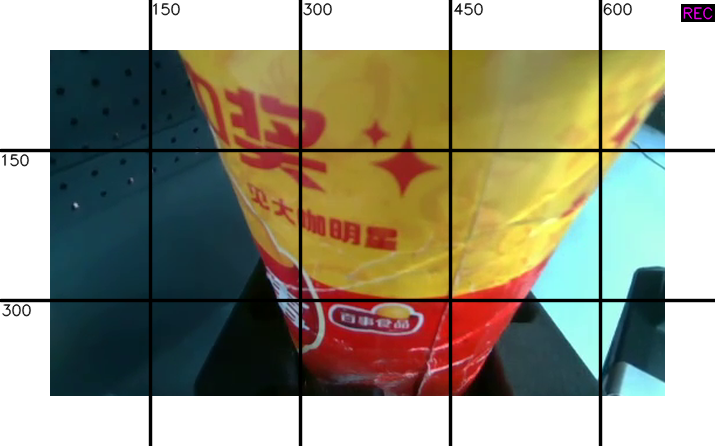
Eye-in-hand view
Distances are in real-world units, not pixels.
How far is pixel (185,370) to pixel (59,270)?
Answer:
5.1 inches
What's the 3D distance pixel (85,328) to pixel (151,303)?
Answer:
1.8 inches
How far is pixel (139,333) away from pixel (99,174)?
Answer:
5.5 inches
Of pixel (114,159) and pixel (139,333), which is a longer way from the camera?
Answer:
pixel (114,159)
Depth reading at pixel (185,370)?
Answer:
10.4 inches
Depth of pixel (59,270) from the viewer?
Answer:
11.3 inches
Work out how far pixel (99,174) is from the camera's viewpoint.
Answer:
12.3 inches
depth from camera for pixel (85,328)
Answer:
10.4 inches
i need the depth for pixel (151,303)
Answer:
11.4 inches
